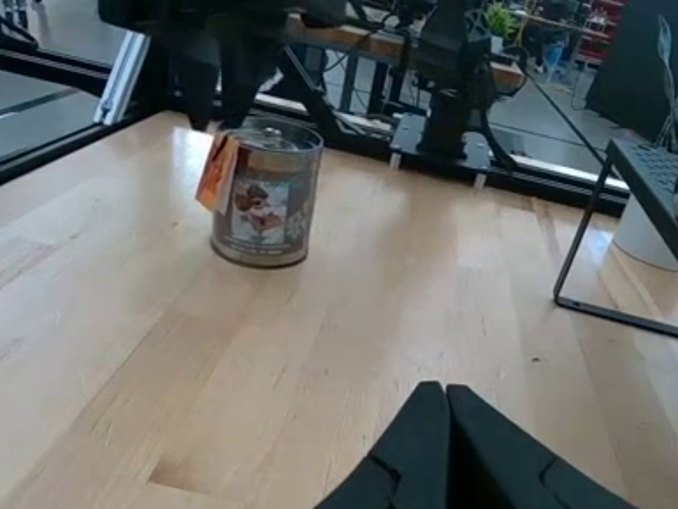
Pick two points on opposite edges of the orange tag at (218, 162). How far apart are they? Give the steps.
Physical span ≈ 5.3 cm
Opposite edges: (210, 209), (224, 133)
Span in pixels = √((224 − 210)² + (209 − 133)²) = 77 px
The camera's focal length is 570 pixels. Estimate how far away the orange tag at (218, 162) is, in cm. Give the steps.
Depth = focal length × physical span / span in pixels = 570 × 5.3 / 77 = 39.2 cm
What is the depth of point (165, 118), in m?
0.644
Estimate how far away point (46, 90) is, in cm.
63.9
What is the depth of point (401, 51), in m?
0.597
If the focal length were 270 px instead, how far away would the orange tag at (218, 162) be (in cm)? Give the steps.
Depth = focal length × physical span / span in pixels = 270 × 5.3 / 77 = 18.6 cm
